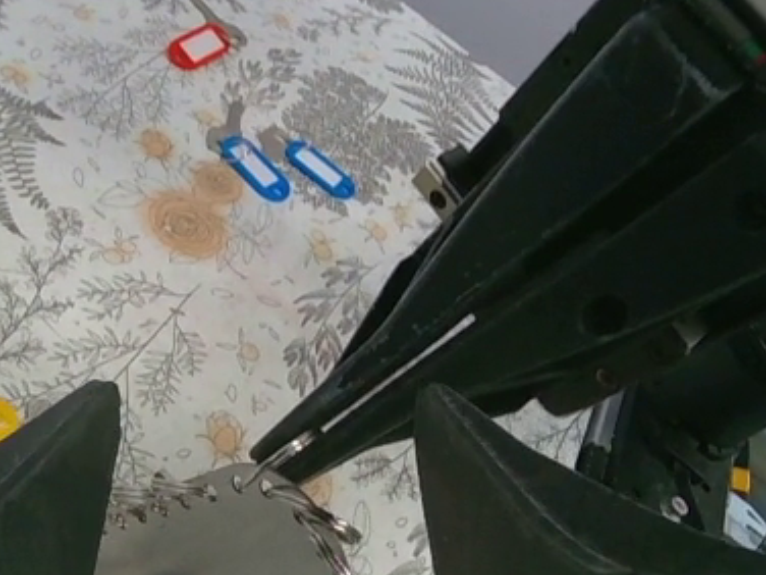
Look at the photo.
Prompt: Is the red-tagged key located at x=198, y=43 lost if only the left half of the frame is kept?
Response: no

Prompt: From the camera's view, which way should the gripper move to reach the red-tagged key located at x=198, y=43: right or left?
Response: left

